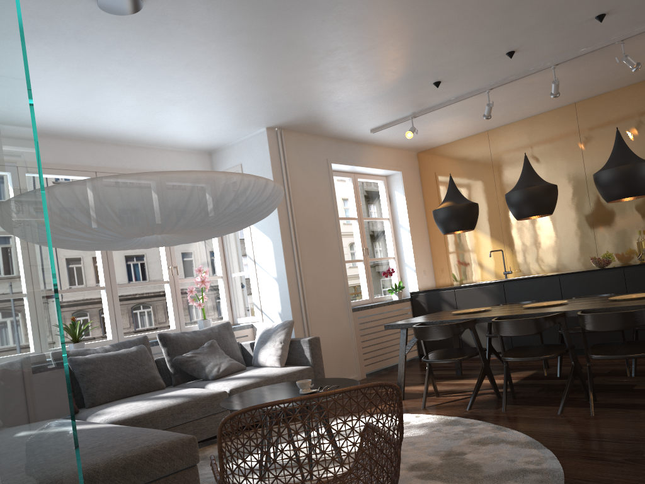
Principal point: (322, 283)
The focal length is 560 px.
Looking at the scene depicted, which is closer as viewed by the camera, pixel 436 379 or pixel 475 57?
pixel 475 57

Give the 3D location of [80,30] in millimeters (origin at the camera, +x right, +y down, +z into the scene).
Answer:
(-1443, -1509, 3320)

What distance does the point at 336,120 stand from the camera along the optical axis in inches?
228

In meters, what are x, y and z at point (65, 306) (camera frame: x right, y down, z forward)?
(-23.22, 2.05, 50.26)

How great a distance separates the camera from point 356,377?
6.28 metres

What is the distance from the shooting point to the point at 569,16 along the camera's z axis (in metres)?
4.07

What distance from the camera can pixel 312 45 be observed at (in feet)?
13.0

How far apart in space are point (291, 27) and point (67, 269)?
2060 inches

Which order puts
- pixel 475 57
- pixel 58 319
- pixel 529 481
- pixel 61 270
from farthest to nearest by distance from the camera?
pixel 61 270 > pixel 475 57 > pixel 529 481 > pixel 58 319

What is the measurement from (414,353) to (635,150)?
340 centimetres

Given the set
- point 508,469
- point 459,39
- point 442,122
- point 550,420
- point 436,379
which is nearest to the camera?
point 508,469

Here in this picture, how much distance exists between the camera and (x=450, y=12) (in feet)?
12.3

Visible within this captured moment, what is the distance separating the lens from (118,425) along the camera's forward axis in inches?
130

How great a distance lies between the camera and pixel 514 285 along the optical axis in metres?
6.28

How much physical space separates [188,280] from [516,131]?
4.33 meters

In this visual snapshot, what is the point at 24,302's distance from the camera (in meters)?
1.28

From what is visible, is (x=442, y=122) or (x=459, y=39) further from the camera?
(x=442, y=122)

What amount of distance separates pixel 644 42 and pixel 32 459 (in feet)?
18.0

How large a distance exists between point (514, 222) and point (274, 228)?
3.14 metres

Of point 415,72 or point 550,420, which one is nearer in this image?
point 550,420

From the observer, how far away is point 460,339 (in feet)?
22.3

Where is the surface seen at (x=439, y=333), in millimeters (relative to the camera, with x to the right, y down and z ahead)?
(907, 384, 4303)

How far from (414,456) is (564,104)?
4895 millimetres
